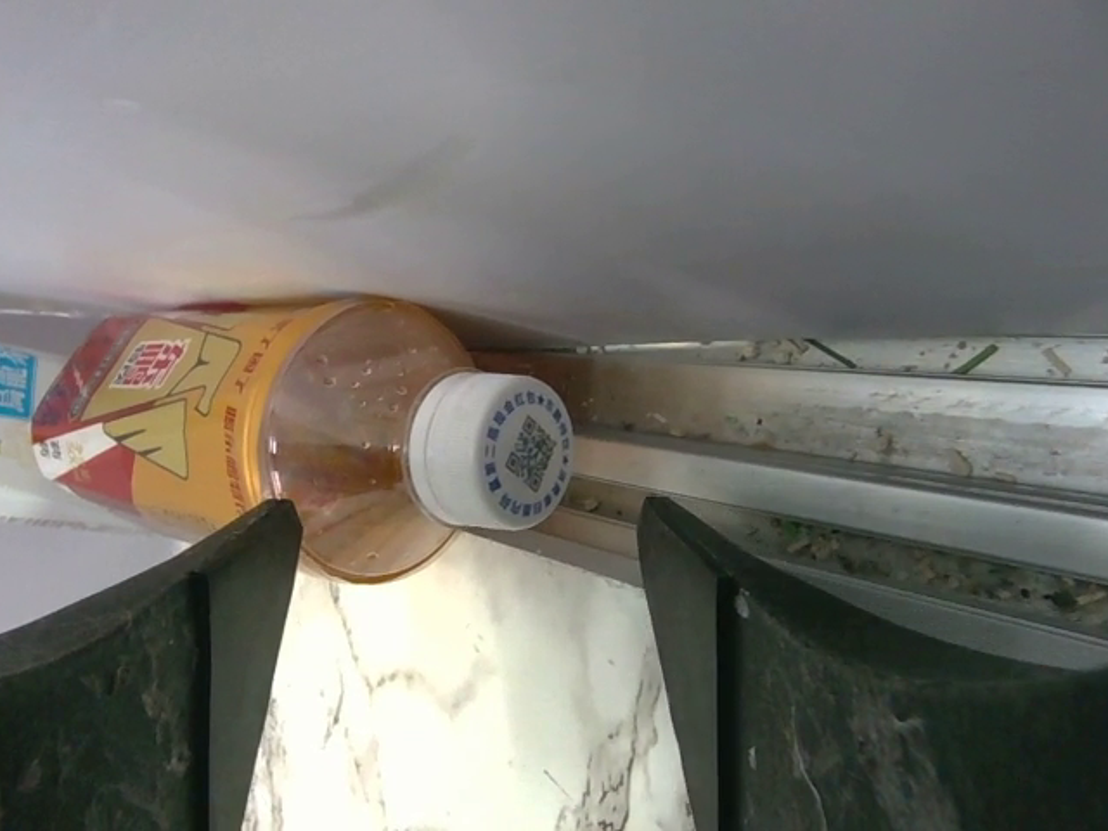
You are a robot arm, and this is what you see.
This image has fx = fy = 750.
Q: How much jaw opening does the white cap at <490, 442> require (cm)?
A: 3.1
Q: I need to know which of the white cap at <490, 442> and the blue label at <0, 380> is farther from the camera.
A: blue label
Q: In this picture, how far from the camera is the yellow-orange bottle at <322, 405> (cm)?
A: 14.7
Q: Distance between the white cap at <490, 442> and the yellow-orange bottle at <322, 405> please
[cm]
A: 3.7
